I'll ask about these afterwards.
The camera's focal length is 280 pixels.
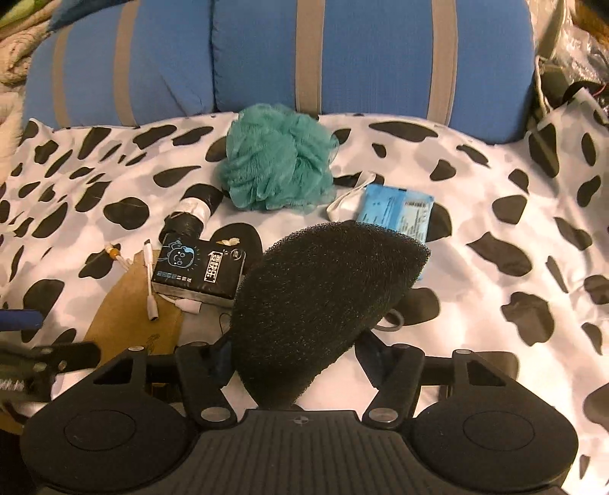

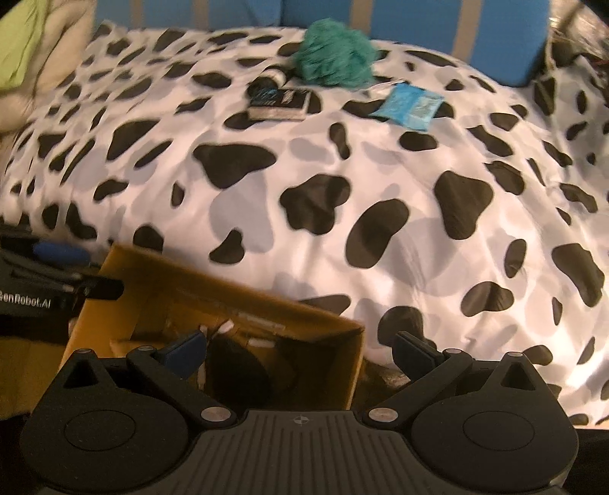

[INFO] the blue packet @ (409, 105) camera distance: 332 mm
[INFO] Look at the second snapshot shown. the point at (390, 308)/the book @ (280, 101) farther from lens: The book @ (280, 101)
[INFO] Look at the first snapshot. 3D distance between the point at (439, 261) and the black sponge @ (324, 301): 165 mm
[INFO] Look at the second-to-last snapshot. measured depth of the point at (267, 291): 128 mm
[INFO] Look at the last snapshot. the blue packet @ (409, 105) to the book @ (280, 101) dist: 179 mm
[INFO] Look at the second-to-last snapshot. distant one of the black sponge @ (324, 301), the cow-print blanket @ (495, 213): The cow-print blanket
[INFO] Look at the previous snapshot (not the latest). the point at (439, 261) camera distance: 238 mm
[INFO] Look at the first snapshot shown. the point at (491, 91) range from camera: 330 mm
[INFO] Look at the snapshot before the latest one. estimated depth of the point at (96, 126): 474 mm
